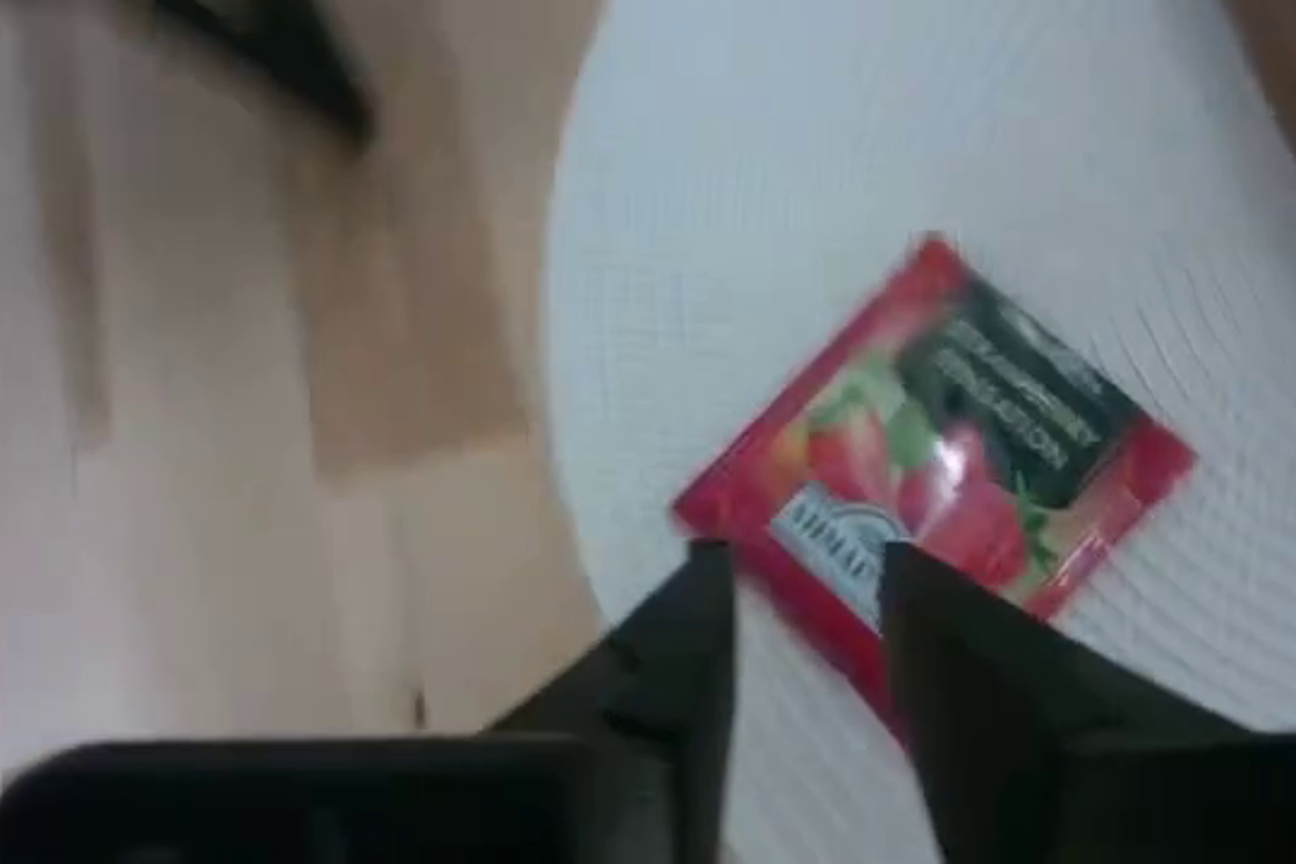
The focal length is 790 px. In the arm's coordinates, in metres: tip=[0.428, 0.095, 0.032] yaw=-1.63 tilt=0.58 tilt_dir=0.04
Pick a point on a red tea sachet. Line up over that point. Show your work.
Red tea sachet: at (939, 469)
Spot straight below the gripper: (804, 578)
Offset right in the image ≈ 0.026 m
Offset up in the image ≈ 0.021 m
Image right, in the arm's axes = (cos(yaw), sin(yaw)) = (cos(-1.63), sin(-1.63)) = (-0.059, -0.998)
Image up, in the arm's axes = (-sin(yaw), cos(yaw)) = (0.998, -0.059)
Move = offset right × image right + offset up × image up = 0.026 × (-0.059, -0.998) + 0.021 × (0.998, -0.059) = (0.019, -0.027) m
New position = tip + move = (0.428, 0.095) + (0.019, -0.027) = (0.447, 0.068) m
Length of the move = √(0.019² + (-0.027)²) = 0.033 m
Already lined up (within 0.02 m)? 0.033 ≥ 0.02, so no
